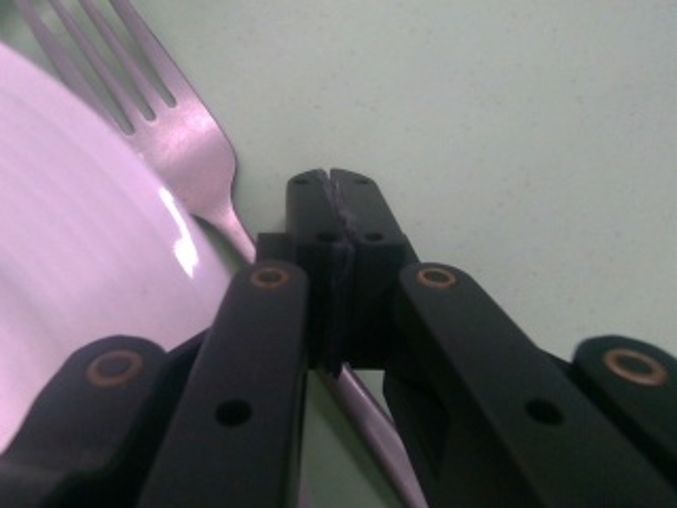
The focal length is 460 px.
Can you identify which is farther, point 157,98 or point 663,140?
point 663,140

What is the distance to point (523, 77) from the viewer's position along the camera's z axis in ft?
0.416

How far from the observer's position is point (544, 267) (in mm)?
125

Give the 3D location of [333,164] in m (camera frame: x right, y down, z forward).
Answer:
(-0.002, -0.022, 0.115)

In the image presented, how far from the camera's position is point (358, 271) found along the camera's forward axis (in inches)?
3.32

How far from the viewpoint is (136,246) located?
0.074 metres

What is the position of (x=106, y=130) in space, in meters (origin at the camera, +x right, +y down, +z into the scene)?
(-0.039, -0.021, 0.073)

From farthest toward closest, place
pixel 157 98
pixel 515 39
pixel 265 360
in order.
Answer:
pixel 515 39, pixel 157 98, pixel 265 360

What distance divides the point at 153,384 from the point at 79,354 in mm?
13

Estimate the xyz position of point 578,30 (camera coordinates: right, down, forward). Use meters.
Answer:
(0.065, -0.061, 0.131)

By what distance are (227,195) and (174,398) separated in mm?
57

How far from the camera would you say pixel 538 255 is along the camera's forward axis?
12.5cm

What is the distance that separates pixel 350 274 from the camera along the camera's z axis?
0.085m

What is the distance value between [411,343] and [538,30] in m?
0.100

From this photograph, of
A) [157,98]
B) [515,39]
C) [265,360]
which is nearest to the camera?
[265,360]

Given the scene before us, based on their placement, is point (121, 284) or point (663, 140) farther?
point (663, 140)

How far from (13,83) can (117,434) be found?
0.060 metres

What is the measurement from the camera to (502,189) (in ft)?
0.407

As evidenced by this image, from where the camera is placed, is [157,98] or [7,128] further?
[157,98]

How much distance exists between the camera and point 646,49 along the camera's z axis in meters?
0.135

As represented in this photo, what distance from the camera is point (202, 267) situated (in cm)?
7.5

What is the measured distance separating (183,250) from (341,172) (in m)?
0.051
